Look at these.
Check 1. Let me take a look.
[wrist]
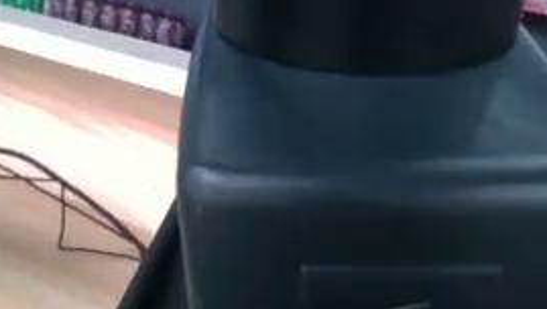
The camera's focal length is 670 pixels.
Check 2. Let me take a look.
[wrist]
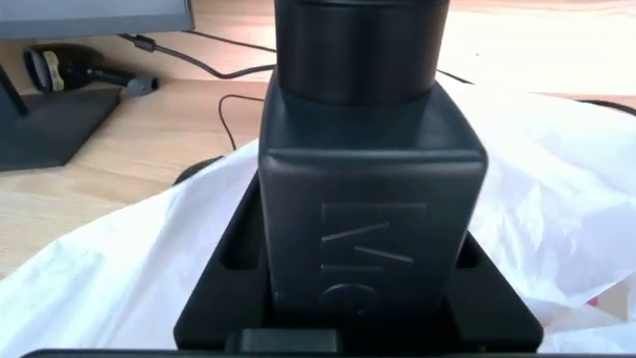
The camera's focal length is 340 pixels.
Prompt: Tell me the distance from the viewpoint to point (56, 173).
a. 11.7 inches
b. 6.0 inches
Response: a

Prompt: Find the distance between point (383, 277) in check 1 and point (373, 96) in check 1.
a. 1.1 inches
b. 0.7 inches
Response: b

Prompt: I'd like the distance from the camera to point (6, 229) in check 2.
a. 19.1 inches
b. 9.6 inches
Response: b

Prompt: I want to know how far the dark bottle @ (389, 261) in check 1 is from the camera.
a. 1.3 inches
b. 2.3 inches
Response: b

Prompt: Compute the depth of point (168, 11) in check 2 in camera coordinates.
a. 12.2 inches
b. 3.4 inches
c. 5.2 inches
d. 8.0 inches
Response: a

